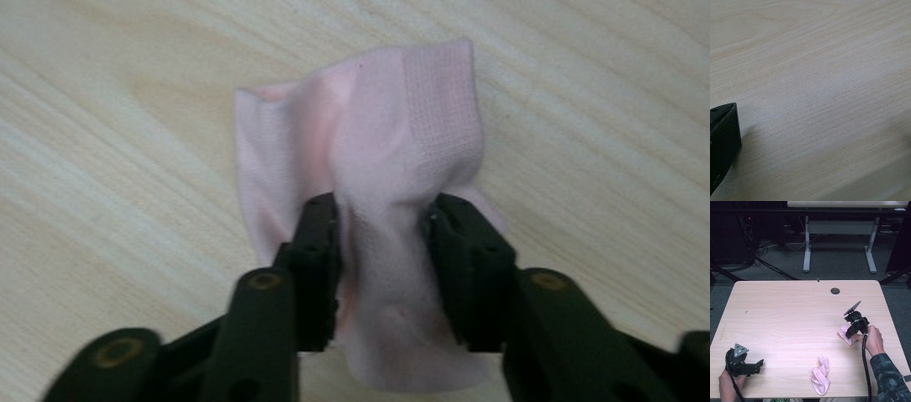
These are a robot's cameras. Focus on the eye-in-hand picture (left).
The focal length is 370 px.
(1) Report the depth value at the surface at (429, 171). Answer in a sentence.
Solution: The range from the camera to the surface at (429, 171) is 0.09 metres.
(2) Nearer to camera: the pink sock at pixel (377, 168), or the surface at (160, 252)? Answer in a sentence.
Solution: Comparing the pink sock at pixel (377, 168) and the surface at (160, 252), the smaller distance from the camera belongs to the pink sock at pixel (377, 168).
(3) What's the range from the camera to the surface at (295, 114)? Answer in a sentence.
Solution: The z-distance from the camera to the surface at (295, 114) is 0.09 metres.
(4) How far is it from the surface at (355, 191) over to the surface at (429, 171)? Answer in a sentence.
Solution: A straight line from the surface at (355, 191) to the surface at (429, 171) would be 0.02 metres long.
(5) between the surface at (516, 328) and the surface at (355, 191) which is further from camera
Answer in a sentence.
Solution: Between the surface at (516, 328) and the surface at (355, 191), the greater distance from the camera belongs to the surface at (355, 191).
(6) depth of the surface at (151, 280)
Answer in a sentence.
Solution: The surface at (151, 280) lies at roughly 0.12 metres from the camera.
